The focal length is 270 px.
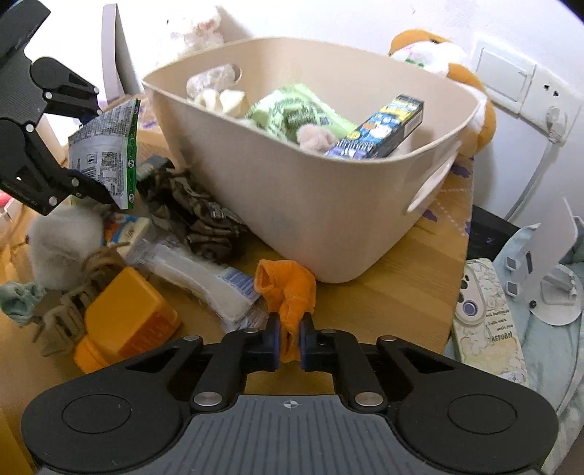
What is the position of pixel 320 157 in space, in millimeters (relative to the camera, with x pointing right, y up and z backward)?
(12, 38, -99)

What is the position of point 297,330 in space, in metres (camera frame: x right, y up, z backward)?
(0.004, -0.033, -0.120)

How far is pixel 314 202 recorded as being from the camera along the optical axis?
0.414ft

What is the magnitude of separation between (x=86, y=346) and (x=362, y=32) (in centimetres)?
46.8

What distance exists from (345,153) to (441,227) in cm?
13.4

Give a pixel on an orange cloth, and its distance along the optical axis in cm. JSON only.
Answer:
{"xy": [288, 292], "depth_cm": 13.5}

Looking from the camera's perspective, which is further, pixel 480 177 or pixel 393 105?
pixel 480 177

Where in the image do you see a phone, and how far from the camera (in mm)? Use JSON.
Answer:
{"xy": [489, 314], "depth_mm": 218}

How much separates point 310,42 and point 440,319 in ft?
1.087

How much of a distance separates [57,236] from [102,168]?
0.071 meters

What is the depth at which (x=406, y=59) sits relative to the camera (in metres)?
0.219

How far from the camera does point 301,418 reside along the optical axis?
5.1 cm

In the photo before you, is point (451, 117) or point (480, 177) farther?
point (480, 177)

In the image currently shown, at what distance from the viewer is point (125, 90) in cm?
62.2

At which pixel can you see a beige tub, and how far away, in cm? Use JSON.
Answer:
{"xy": [328, 204], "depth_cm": 12.3}

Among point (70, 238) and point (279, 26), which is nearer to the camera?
point (70, 238)

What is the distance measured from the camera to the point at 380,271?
0.207 m

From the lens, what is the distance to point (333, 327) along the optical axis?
7.19 inches

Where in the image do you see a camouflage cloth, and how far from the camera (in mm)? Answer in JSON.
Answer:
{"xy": [197, 212], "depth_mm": 183}

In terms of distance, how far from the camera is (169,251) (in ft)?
0.657

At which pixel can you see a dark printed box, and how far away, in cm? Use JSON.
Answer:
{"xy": [379, 128], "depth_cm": 17.4}

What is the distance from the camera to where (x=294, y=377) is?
0.163m

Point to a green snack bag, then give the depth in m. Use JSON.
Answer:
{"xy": [292, 113], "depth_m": 0.224}
